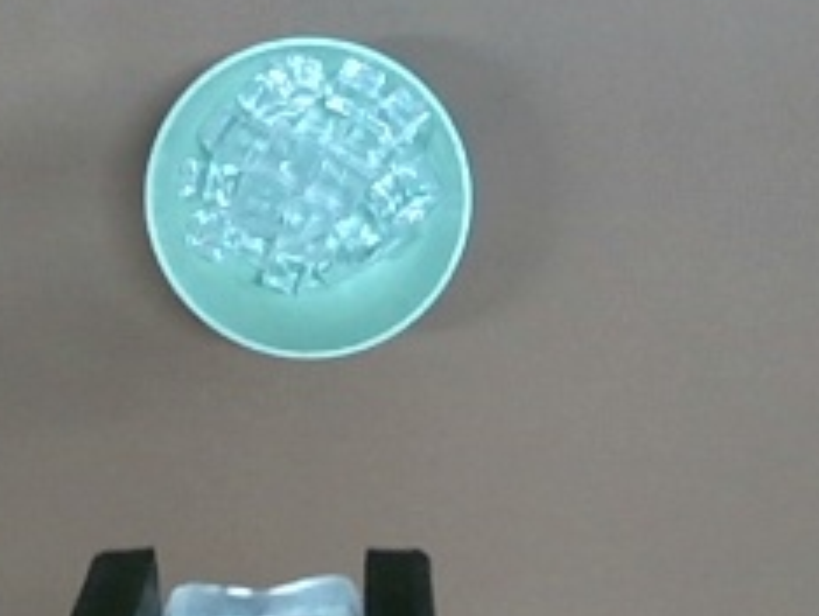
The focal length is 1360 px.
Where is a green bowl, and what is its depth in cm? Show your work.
Position in the image: (334, 320)
Endpoints: (150, 180), (470, 216)
Apparent span = sqrt((470 - 150)**2 + (216 - 180)**2) = 322 px
True span ~ 13.4 cm
Depth = focal length * true span / apparent span = 1360 * 13.4 / 322 = 56.6 cm
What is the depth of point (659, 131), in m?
0.603
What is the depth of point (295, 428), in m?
0.624
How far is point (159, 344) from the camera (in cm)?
61.9
